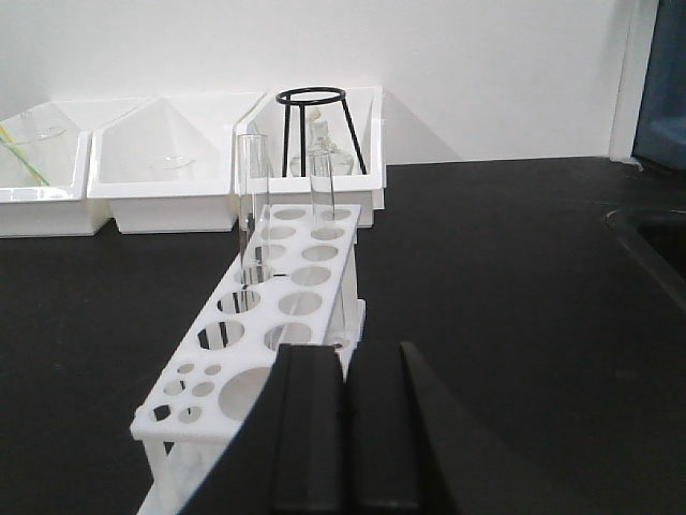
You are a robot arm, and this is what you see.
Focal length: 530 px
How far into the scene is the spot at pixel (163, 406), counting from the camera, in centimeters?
Estimated at 22.3 cm.
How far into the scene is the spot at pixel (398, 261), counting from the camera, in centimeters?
Estimated at 51.1 cm.
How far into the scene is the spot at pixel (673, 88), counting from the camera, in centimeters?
Estimated at 67.0 cm.
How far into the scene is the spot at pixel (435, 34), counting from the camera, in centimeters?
Estimated at 68.8 cm.
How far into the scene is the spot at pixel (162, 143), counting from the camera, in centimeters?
Estimated at 72.2 cm.
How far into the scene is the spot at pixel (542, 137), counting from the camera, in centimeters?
Estimated at 73.8 cm.
